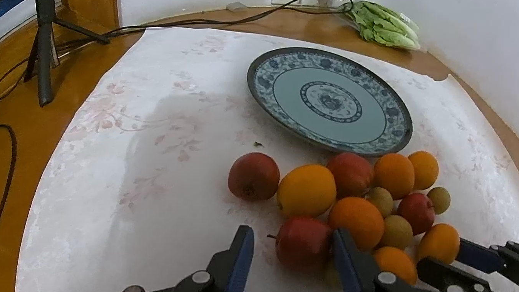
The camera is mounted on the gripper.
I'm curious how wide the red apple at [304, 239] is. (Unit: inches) roughly 1.1 inches
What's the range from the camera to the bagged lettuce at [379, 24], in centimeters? roughly 42.5 centimeters
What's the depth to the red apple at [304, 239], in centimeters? roughly 11.5 centimeters
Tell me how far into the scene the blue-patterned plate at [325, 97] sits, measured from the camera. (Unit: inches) roughly 9.2 inches
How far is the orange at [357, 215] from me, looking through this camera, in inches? roughly 5.0 inches
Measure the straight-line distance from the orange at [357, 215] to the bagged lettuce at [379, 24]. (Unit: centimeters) roughly 48.7 centimeters
